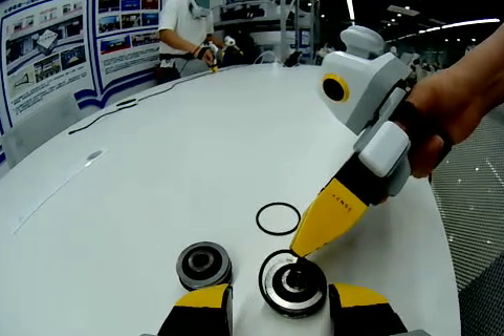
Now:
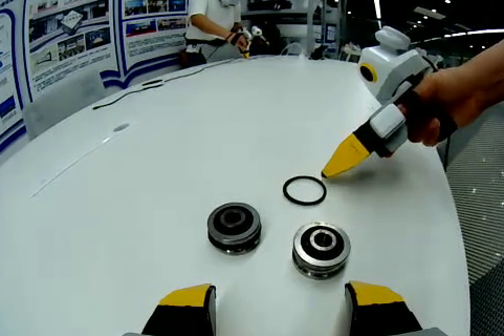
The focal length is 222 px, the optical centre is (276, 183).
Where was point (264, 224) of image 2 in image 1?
[235, 263]
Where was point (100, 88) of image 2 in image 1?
[75, 110]
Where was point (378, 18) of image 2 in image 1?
[352, 19]
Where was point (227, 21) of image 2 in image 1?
[199, 34]
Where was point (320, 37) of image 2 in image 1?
[294, 42]
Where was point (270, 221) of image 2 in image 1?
[242, 258]
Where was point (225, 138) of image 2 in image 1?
[196, 163]
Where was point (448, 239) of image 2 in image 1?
[435, 257]
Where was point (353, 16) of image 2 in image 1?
[327, 19]
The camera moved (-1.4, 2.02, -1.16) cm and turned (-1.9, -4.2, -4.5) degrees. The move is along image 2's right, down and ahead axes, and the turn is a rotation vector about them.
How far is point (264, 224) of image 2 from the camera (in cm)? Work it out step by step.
Same point in image 1: (235, 263)
Lens distortion: small
Corrected for the turn = (235, 263) rotated by (1.9, 4.2, 4.5) degrees = (246, 251)
Parallax in y = 251 - 224 = 27 px
Pixels from centre = 251 - 183 = 68 px
Depth = (focal length * move down - pixels from centre * move ahead) / parallax = (222 * 2.02 - 68 * (-1.16)) / 27 = (448.44 - (-78.88)) / 27 = 527.32 / 27 = 19.5 cm
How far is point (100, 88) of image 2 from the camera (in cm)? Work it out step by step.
Same point in image 1: (75, 110)
Lens distortion: too large to triangulate
Depth: about 71.0 cm
